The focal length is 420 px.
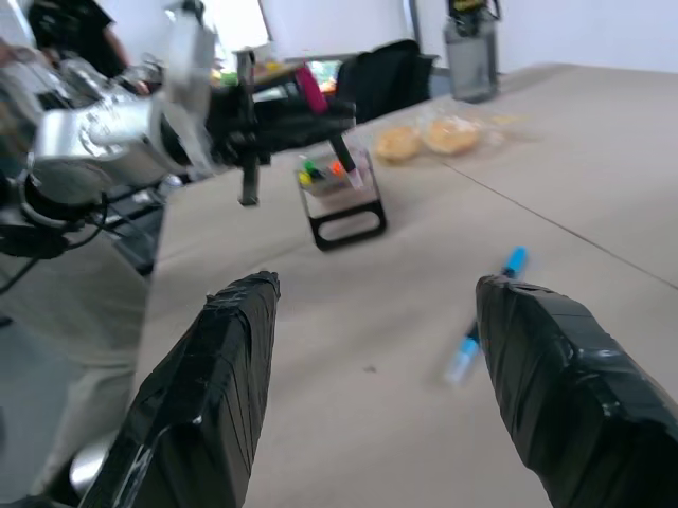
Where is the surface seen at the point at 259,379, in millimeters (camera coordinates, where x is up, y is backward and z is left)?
(-23, -79, 14)

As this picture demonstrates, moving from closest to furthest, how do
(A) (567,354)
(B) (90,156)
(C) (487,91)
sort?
(A) (567,354) < (B) (90,156) < (C) (487,91)

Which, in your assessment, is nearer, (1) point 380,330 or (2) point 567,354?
(2) point 567,354

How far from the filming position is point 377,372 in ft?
0.935

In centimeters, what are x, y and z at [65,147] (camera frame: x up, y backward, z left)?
(8.1, -30.7, 20.0)

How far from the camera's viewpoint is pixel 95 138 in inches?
11.98

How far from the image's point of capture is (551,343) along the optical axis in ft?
0.219

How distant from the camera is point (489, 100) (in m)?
0.700

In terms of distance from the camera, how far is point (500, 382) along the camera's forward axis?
0.279ft

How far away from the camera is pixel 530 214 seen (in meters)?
0.384

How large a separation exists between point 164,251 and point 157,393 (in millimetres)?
564

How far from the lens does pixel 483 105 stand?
0.683 metres

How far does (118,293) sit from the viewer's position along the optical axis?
869 mm

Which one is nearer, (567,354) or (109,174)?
(567,354)

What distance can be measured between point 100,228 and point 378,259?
26.9cm

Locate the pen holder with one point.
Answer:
[341, 199]

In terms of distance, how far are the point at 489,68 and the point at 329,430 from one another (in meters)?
0.650

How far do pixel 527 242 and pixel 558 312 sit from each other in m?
0.305
